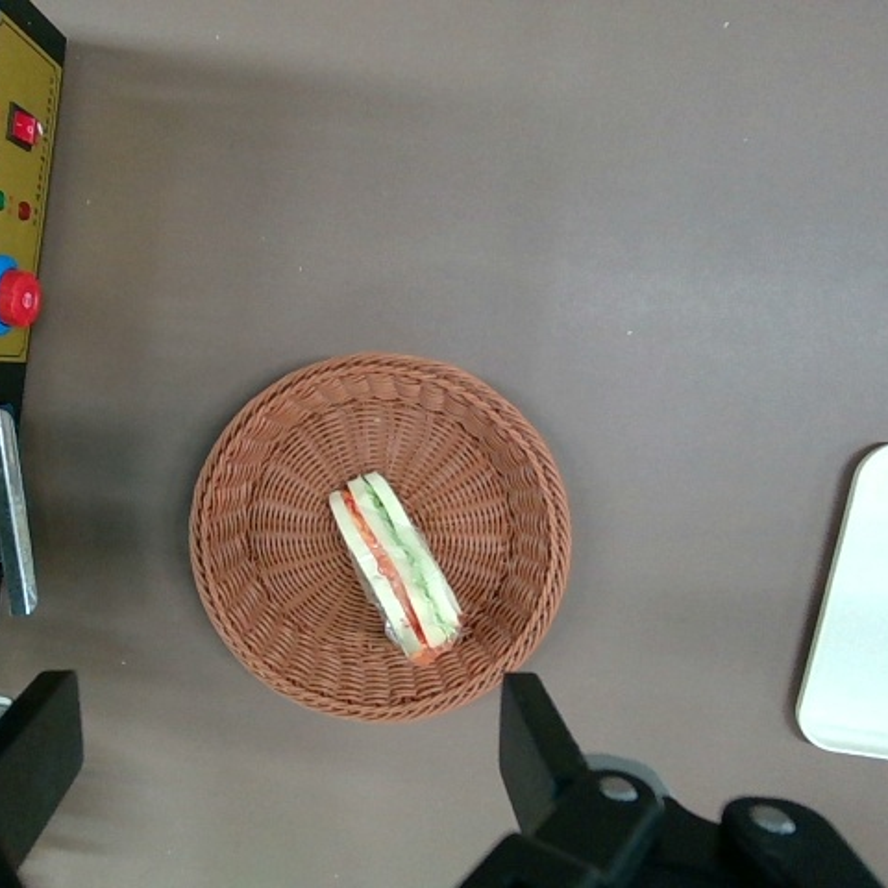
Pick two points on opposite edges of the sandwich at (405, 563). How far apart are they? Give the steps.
Real span ≈ 5.5 cm
Edge pixels: (363, 586), (430, 551)
Apparent span = √((430 − 363)² + (586 − 551)²) = 76 px
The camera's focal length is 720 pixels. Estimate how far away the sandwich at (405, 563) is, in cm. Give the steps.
Distance from the camera = focal length × real span / apparent span = 720 × 5.5 / 76 = 52.1 cm
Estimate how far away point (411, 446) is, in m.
0.58
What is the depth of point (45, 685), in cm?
13.8
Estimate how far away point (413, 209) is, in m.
0.56
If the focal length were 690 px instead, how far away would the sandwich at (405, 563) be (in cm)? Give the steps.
Distance from the camera = focal length × real span / apparent span = 690 × 5.5 / 76 = 49.9 cm
